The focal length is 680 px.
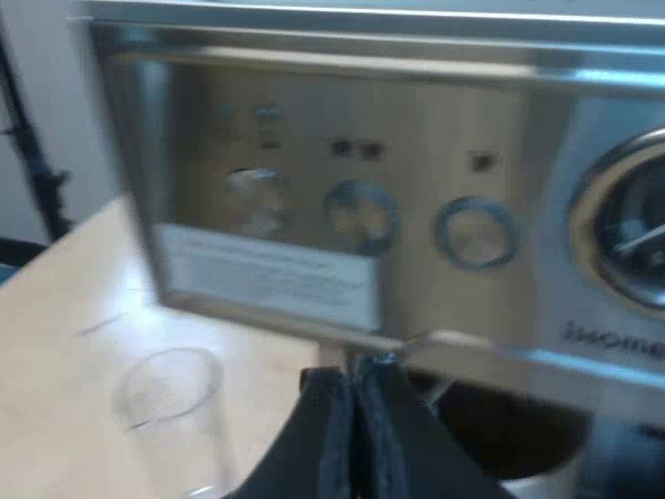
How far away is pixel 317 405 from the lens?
0.317 ft

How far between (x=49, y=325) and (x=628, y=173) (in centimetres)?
54.9

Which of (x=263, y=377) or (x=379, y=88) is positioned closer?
(x=379, y=88)

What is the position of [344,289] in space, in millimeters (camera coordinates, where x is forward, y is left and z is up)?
(190, -3, -11)

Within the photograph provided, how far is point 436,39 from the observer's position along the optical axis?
0.143 metres

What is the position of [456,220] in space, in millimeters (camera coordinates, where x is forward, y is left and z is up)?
(163, -30, 7)

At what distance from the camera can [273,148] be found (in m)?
0.174

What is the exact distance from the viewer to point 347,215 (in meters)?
0.176

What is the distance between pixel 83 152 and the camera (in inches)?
63.19

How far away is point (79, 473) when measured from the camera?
458mm

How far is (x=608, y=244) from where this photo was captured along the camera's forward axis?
152 millimetres

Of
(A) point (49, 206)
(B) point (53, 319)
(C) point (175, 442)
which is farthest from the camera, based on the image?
(A) point (49, 206)

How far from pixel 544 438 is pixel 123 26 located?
0.209 meters

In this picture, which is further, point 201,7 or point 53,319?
point 53,319

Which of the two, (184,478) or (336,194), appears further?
(184,478)

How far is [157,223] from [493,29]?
0.114 m

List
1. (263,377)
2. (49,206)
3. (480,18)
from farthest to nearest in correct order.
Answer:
(49,206) > (263,377) > (480,18)

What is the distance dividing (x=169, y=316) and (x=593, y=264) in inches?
18.88

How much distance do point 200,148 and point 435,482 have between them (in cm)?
12.9

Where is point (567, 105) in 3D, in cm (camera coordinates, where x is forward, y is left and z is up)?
(13.9, -4.7, 2.9)

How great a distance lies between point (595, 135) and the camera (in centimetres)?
14.0

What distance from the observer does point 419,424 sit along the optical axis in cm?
9.0

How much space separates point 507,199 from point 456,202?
0.012 m
